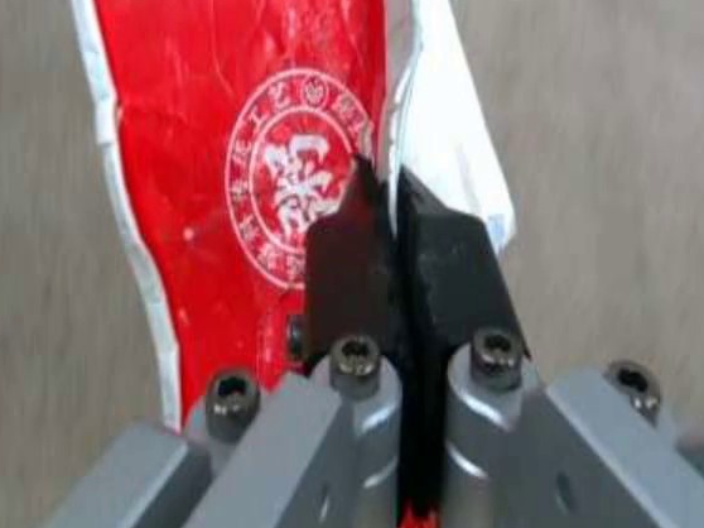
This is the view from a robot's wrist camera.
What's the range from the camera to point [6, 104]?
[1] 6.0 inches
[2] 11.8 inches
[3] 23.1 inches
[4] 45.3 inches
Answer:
2
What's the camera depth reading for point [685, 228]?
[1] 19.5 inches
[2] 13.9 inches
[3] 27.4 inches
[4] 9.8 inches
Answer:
1
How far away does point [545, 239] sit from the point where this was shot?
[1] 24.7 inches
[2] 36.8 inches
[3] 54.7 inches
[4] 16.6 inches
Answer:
4
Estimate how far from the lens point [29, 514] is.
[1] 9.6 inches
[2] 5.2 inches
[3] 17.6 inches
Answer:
1
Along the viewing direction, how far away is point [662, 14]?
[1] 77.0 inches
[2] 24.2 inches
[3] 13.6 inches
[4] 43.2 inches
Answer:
2
